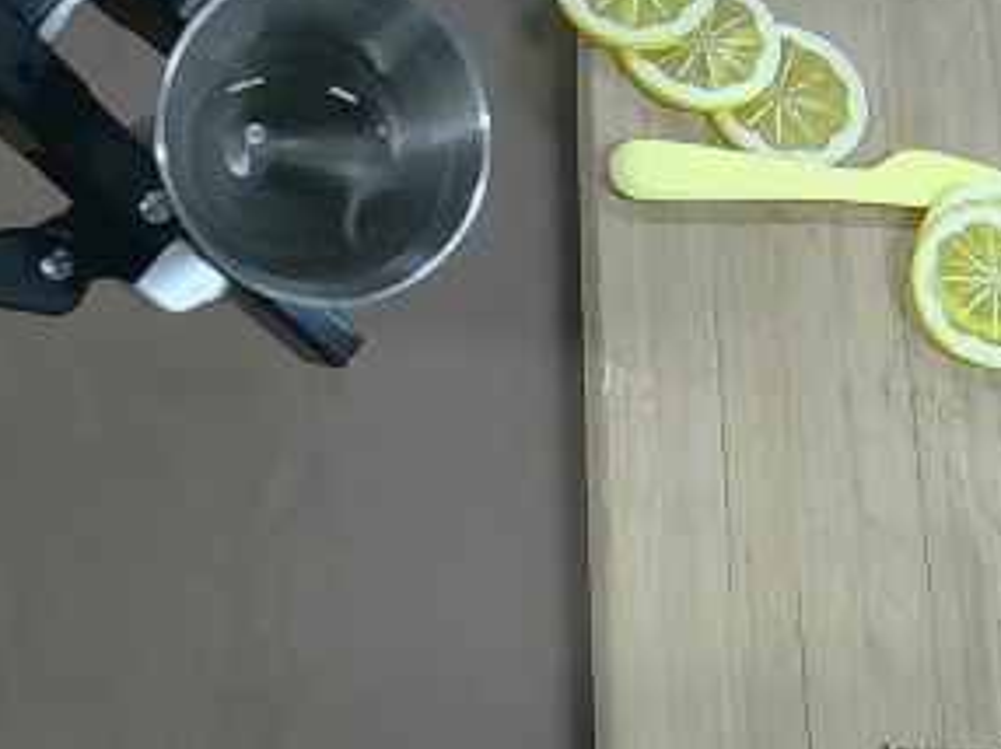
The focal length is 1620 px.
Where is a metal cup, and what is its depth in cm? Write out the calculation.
Location: (320, 145)
Endpoints: (155, 134), (488, 134)
Span in pixels = 488 - 155 = 333 px
Actual span ≈ 5.0 cm
Distance = focal length * actual span / span in pixels = 1620 * 5.0 / 333 = 24.3 cm
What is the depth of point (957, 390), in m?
0.547
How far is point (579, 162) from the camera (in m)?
0.563
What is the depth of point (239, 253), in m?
0.248
